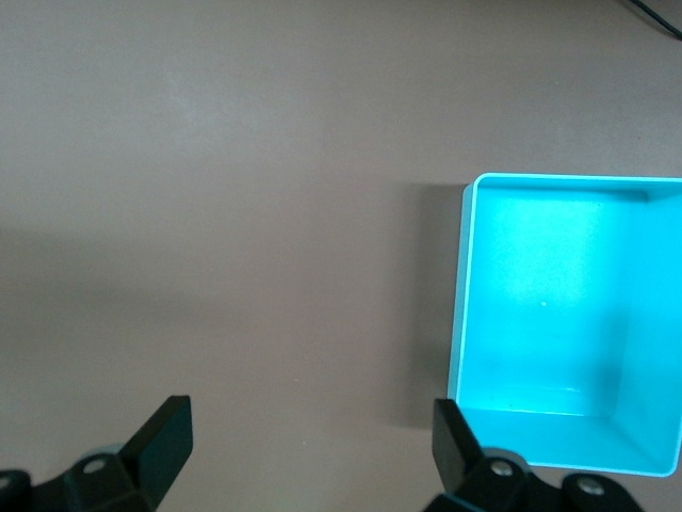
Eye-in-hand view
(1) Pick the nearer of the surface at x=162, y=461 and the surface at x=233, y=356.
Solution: The surface at x=162, y=461.
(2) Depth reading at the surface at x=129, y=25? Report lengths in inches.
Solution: 21 in.
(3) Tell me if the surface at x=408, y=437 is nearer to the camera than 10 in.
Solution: No.
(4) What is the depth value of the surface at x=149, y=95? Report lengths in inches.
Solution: 21 in.
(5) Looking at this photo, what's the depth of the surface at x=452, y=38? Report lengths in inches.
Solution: 19 in.
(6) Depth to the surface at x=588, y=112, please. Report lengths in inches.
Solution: 19 in.
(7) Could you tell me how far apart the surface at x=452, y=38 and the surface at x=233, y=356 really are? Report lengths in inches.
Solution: 20 in.
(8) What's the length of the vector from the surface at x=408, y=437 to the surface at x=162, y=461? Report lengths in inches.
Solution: 20 in.
